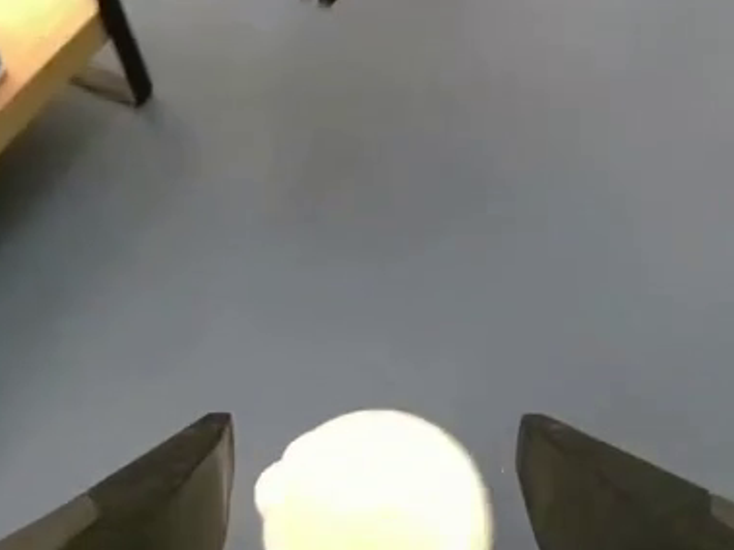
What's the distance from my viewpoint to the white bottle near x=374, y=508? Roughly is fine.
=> 4 in
